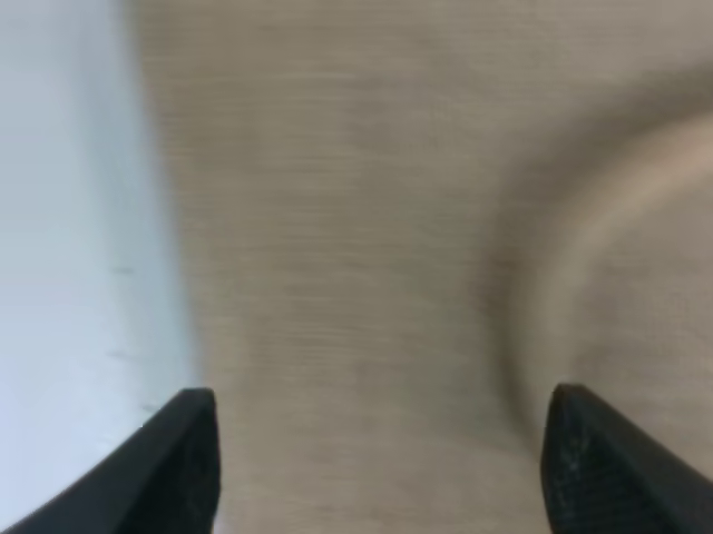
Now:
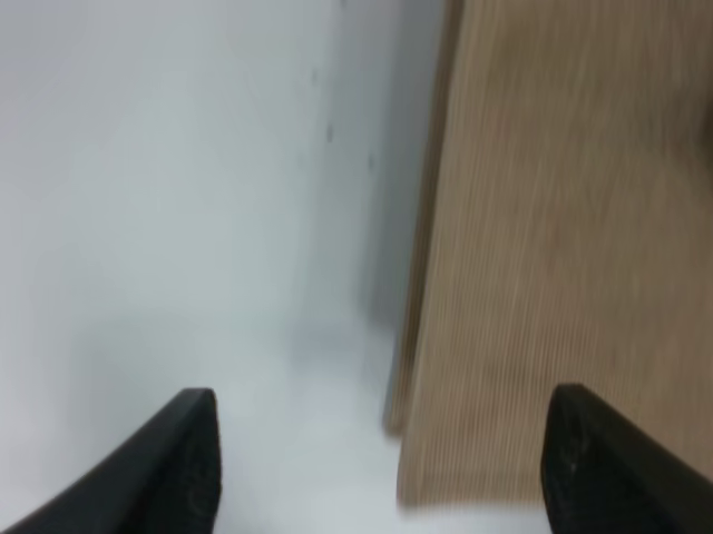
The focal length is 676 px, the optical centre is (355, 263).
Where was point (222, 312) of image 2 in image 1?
out of view
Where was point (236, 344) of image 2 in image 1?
out of view
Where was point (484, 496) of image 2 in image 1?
out of view
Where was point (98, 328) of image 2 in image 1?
out of view
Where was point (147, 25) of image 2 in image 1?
out of view
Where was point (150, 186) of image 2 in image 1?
out of view
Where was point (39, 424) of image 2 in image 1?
out of view
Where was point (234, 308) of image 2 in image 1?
out of view
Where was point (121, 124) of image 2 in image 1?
out of view
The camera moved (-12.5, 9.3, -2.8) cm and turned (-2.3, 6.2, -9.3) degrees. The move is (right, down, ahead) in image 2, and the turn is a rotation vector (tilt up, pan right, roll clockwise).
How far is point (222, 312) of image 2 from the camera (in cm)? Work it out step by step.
Match in image 1: out of view, so can't triangulate
Depth ≈ 33.2 cm
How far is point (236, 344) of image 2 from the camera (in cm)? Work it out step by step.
Match in image 1: out of view, so can't triangulate
Depth ≈ 33.7 cm
